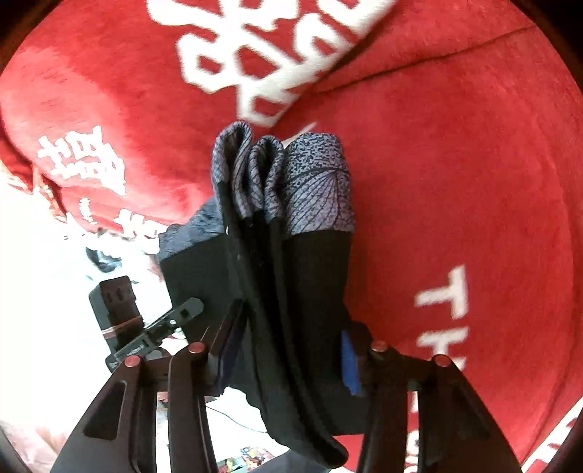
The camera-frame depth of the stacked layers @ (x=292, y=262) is 0.106 meters.
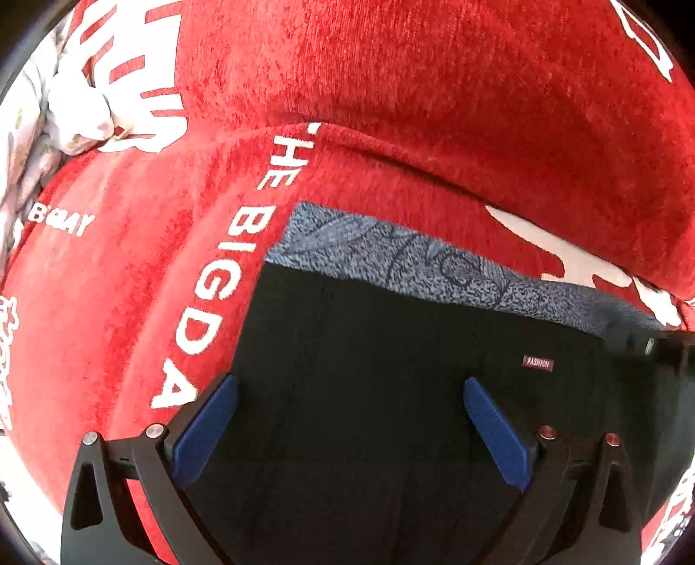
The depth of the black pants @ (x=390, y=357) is 0.110 meters.
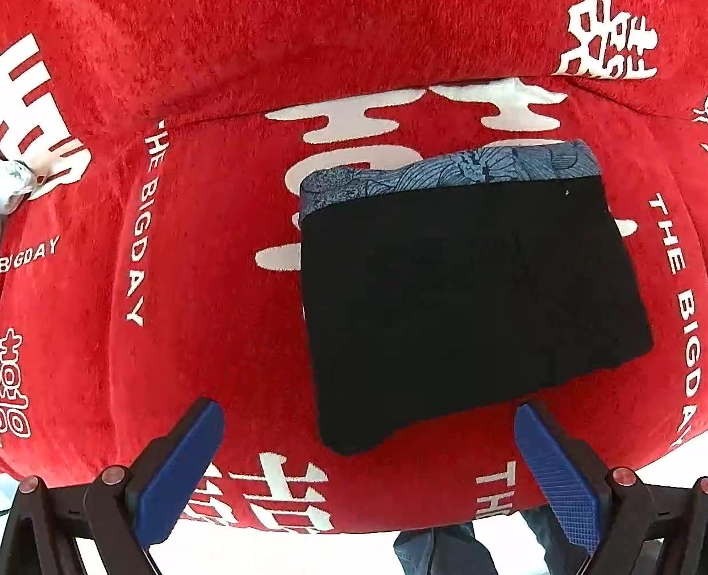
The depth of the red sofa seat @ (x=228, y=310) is 0.330 meters.
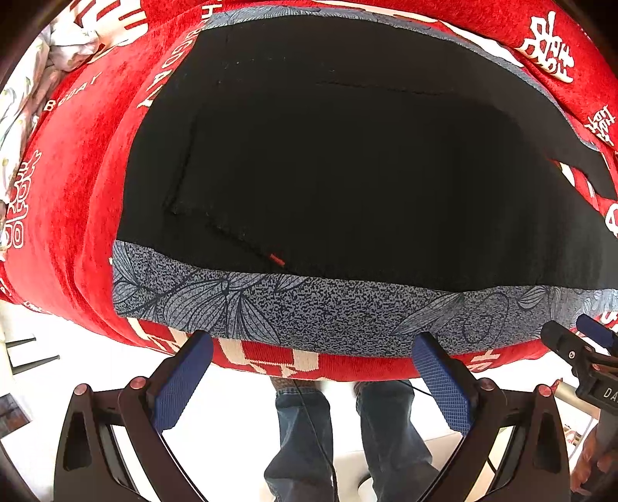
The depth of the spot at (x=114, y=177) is 0.164 meters.
